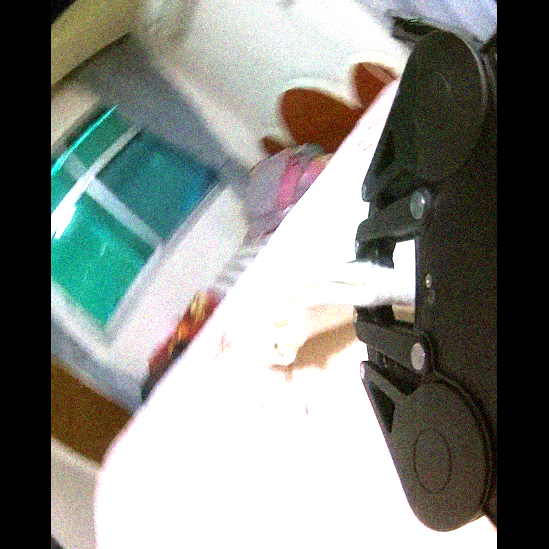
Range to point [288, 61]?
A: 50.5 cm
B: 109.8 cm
B

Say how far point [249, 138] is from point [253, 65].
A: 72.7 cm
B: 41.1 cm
A

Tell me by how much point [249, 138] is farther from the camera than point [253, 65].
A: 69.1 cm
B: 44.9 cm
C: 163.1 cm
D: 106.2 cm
A

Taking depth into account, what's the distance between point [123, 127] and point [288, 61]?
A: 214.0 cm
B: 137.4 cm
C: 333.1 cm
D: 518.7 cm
B

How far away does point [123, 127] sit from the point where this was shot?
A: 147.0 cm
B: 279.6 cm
A

